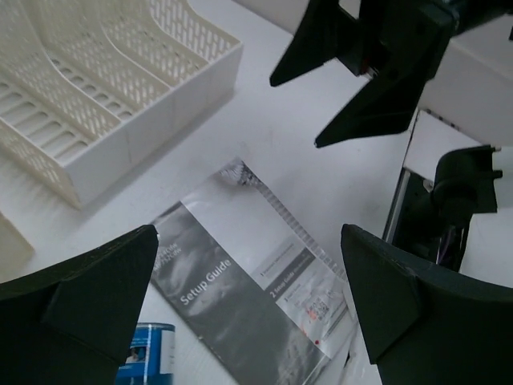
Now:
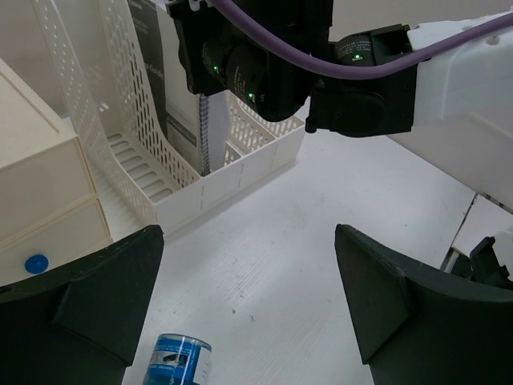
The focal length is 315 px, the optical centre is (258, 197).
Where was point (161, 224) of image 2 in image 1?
[79, 188]
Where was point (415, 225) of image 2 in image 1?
[368, 149]
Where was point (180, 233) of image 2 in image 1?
[109, 196]
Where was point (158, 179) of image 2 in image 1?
[64, 130]
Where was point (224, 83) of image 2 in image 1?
moved
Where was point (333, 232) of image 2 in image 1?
[287, 168]
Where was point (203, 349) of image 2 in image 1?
[164, 332]
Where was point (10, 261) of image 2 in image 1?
out of view
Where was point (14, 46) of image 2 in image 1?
out of view
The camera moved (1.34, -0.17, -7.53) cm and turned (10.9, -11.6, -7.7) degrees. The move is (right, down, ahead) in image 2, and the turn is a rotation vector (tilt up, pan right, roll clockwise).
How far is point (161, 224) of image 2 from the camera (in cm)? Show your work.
Same point in image 1: (79, 188)
Lens distortion: small
Corrected for the turn = (79, 188) rotated by (-10.9, 11.6, 7.7) degrees = (153, 228)
Shift in x = 153 − 161 = -8 px, too small to triangulate
Estimated depth ≈ 44.9 cm
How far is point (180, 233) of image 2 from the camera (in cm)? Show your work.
Same point in image 1: (109, 196)
Lens distortion: small
Corrected for the turn = (109, 196) rotated by (-10.9, 11.6, 7.7) degrees = (177, 240)
Shift in y = 240 − 233 = 7 px, too small to triangulate
Estimated depth ≈ 49.0 cm
